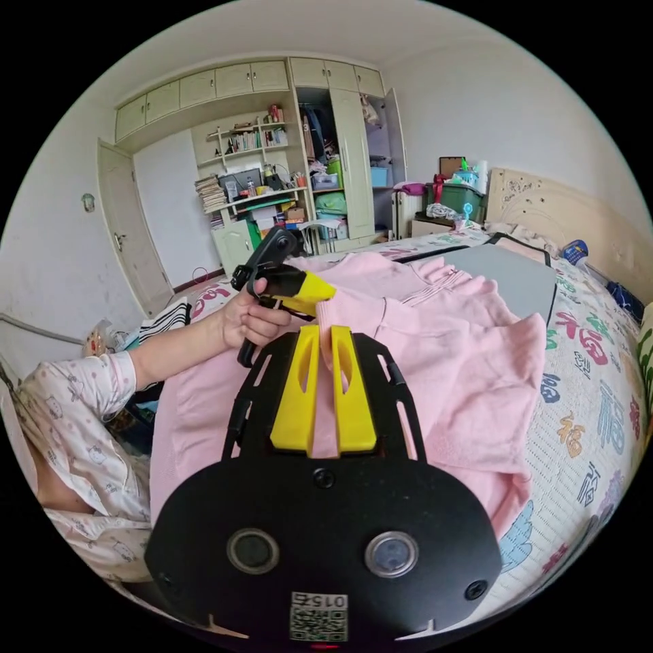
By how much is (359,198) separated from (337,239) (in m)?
0.974

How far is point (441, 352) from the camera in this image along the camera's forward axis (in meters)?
0.383

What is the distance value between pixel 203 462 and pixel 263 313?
311mm

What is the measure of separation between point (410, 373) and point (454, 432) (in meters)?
0.140

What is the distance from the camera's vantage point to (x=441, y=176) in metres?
2.015

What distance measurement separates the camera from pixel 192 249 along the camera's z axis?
141.59 inches

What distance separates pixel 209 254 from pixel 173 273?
1.028 m

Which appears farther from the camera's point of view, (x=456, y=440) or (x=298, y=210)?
(x=298, y=210)

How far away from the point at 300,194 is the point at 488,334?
12.787 feet

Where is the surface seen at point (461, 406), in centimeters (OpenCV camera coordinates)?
(24.9, 13.3, 27.8)

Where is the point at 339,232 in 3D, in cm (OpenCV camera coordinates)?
(35.2, -207.6, 370.5)

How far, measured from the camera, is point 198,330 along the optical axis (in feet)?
1.374

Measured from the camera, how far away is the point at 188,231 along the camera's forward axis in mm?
3326

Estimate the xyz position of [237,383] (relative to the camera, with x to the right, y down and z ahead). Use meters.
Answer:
(-0.200, 0.118, 0.415)

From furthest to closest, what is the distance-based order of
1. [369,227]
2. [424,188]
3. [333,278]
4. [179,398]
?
1. [369,227]
2. [424,188]
3. [333,278]
4. [179,398]

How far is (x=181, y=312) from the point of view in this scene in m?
1.017

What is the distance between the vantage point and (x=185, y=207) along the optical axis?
3.001m

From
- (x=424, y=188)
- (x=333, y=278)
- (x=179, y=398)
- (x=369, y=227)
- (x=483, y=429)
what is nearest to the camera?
(x=483, y=429)

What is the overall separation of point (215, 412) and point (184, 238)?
475.3 cm

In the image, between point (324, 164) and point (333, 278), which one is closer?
point (333, 278)

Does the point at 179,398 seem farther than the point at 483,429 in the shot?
Yes

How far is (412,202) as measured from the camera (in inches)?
104.33

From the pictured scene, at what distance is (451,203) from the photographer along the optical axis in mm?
2046
